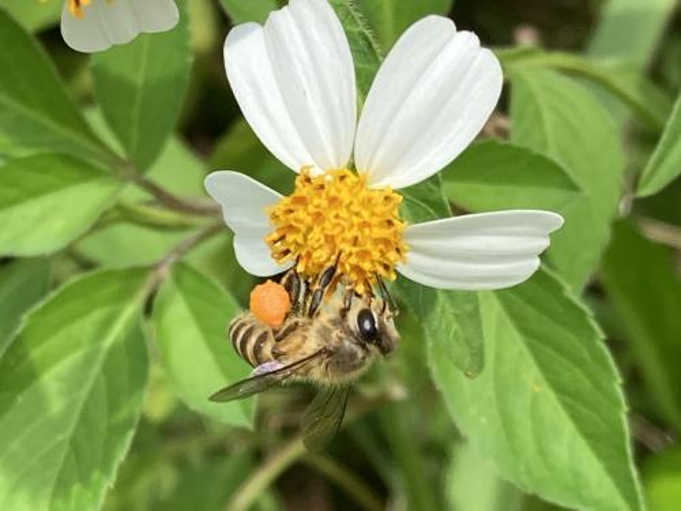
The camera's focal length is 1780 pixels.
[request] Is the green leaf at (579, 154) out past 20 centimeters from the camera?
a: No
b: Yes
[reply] a
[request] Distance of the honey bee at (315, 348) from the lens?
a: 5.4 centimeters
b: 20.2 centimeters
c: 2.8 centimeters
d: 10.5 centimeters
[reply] d
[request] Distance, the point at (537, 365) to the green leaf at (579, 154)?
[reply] 1.9 centimeters
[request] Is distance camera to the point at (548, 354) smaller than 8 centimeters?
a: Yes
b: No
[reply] b
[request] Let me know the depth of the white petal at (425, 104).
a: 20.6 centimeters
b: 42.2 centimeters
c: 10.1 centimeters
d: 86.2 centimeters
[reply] c
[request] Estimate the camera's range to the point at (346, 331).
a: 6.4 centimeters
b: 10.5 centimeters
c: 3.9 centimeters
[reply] b
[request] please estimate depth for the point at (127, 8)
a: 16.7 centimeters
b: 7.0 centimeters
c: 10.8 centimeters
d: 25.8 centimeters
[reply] c
